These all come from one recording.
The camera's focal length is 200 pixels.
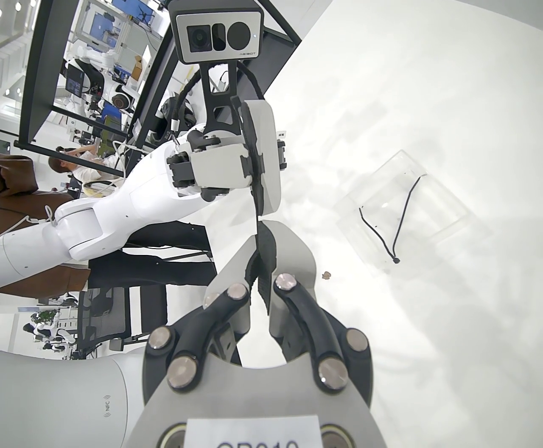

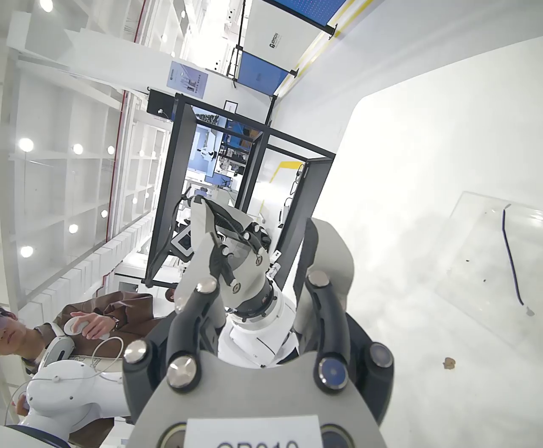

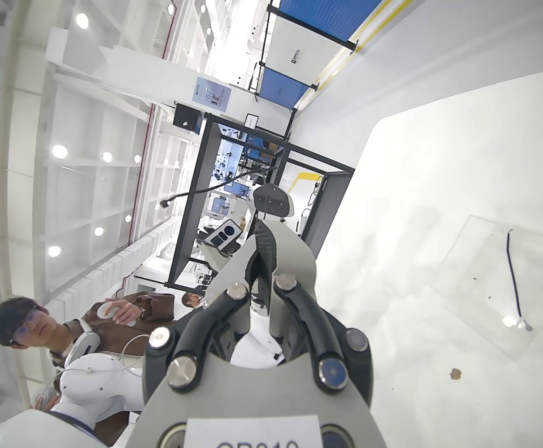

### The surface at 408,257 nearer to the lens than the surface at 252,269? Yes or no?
No.

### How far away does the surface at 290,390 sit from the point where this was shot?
5.5 cm.

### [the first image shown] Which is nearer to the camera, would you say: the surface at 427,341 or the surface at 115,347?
The surface at 427,341.

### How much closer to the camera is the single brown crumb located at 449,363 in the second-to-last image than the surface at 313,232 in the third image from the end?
11.8 cm.

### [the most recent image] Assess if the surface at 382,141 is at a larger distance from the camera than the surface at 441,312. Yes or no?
Yes.

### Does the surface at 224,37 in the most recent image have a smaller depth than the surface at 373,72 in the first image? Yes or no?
No.

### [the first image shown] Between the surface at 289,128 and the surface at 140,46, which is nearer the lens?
The surface at 289,128.

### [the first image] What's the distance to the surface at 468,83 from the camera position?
20.0 cm.

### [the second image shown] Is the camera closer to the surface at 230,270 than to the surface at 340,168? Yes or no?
Yes.

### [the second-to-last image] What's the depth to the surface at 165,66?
298.7 cm.

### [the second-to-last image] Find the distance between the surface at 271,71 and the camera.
283.0 cm.

